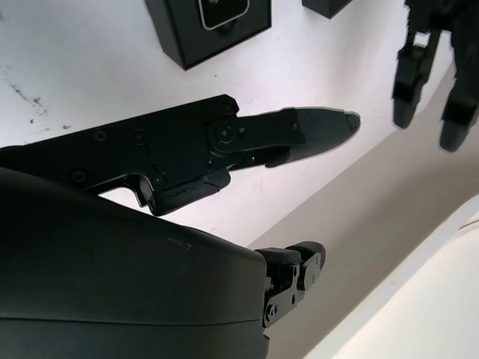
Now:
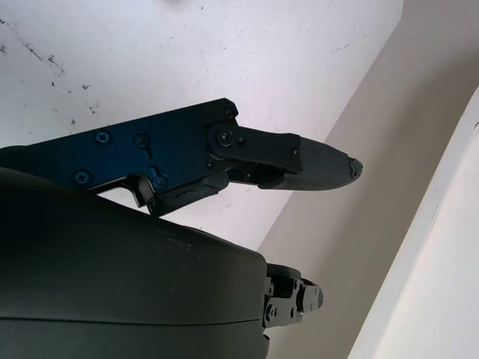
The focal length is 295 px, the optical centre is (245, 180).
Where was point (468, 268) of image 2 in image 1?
out of view
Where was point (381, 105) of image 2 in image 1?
[378, 176]
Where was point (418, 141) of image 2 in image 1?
[399, 223]
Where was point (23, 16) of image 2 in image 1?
[19, 62]
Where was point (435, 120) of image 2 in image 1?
[422, 209]
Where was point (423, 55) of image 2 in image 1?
[433, 145]
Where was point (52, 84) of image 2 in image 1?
[31, 121]
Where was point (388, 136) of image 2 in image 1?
[374, 207]
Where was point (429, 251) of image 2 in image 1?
[366, 333]
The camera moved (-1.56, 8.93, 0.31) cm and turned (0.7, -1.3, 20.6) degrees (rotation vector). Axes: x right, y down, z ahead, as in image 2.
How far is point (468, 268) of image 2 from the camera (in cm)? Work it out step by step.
Match in image 1: out of view, so can't triangulate
Estimated depth ≈ 77.1 cm
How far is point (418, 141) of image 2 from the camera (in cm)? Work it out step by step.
Match in image 1: (399, 223)
Lens distortion: small
With the camera's turn undone = (399, 223) rotated by (-0.7, 1.3, -20.6) degrees = (414, 168)
Parallax in y = 168 - 141 = 27 px
Pixels from centre = 168 - 180 = -12 px
Depth = (focal length · move down - pixels from centre · move ahead) / parallax = (295 · 8.93 - (-12) · 0.31) / 27 = (2634.35 - (-3.72)) / 27 = 2638.07 / 27 = 97.7 cm
